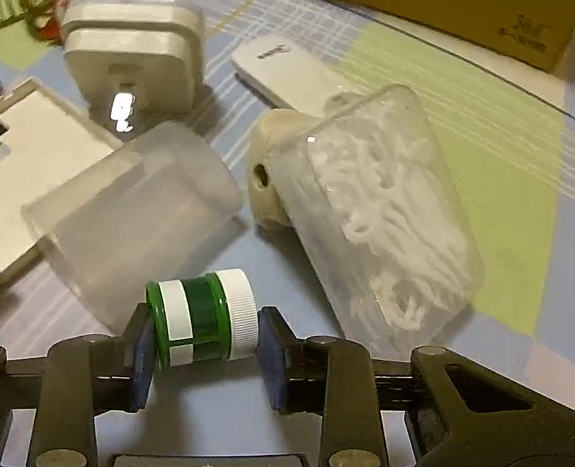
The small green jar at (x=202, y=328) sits 13.6 cm from the camera.
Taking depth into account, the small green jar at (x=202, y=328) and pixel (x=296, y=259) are 7.8 cm apart.
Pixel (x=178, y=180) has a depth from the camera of 18.8 cm.
